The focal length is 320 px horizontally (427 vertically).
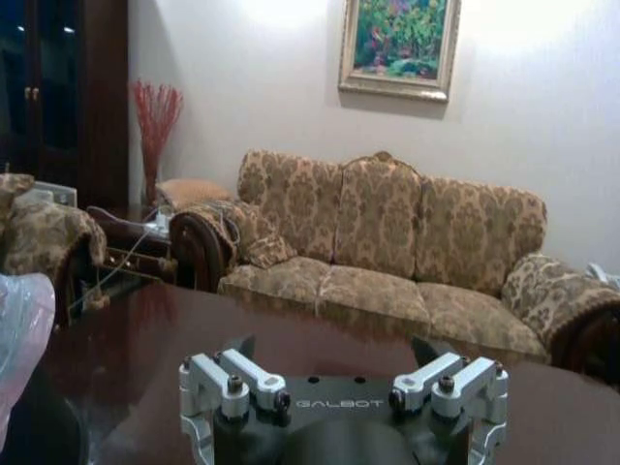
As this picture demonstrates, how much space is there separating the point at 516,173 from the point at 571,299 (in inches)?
40.59

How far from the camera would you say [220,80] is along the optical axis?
101.31 inches

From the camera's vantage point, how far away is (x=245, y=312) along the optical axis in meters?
1.193

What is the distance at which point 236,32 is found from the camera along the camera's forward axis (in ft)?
8.232

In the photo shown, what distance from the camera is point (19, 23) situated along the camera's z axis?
2.369m

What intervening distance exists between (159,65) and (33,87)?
2.978 feet

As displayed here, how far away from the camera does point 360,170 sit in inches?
86.11

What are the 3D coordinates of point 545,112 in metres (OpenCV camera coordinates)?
(1.622, -0.650, 2.180)

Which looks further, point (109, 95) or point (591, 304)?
point (109, 95)

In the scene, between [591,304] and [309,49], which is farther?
[309,49]

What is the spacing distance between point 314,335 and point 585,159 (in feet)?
7.423

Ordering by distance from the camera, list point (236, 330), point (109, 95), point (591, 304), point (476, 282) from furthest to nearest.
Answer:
point (109, 95), point (476, 282), point (591, 304), point (236, 330)

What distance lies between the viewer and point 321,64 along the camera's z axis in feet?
7.934

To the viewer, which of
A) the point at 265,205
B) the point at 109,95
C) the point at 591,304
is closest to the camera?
the point at 591,304

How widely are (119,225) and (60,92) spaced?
1.082 metres

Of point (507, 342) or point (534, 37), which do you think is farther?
point (534, 37)

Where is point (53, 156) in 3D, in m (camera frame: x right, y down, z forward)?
(-2.018, -0.472, 2.435)

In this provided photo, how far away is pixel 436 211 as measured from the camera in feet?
6.784

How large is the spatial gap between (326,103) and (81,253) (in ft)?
5.775

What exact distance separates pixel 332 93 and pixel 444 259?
1231 mm

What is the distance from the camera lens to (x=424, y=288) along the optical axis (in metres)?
1.961

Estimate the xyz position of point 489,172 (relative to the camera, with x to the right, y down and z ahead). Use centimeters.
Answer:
(128.9, -35.3, 228.9)

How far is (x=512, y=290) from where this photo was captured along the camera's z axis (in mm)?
1869
